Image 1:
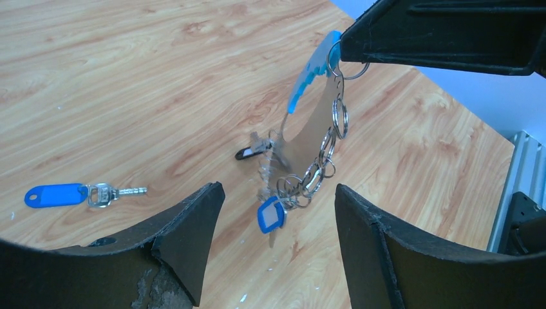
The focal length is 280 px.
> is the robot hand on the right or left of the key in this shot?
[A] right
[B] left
A
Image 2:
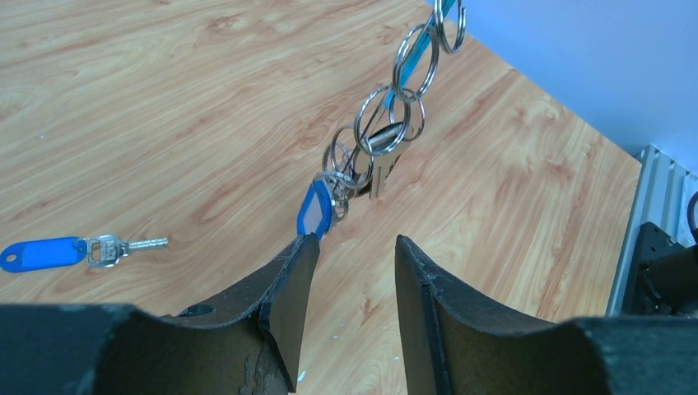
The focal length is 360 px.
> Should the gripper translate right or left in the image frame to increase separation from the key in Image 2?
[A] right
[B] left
A
